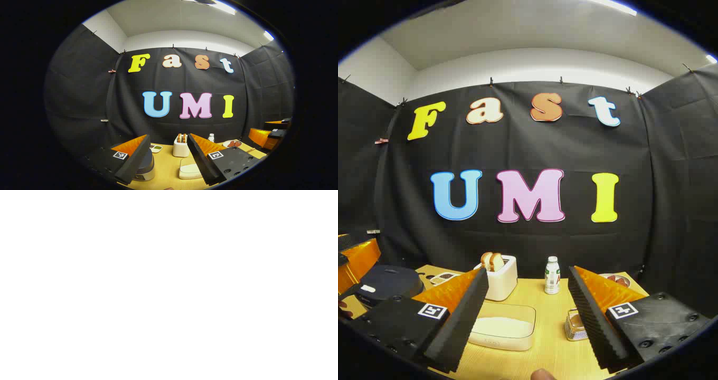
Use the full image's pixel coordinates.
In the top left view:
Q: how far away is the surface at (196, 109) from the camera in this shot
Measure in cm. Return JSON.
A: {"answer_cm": 83.6}
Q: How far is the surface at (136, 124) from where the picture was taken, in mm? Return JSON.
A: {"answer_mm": 872}
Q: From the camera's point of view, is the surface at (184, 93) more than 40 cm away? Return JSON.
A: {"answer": true}
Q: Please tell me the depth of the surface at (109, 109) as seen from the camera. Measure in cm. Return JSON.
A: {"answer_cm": 90.0}
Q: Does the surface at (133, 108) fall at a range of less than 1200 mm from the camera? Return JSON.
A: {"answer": true}
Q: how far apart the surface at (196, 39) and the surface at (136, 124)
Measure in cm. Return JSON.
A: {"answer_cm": 165.7}
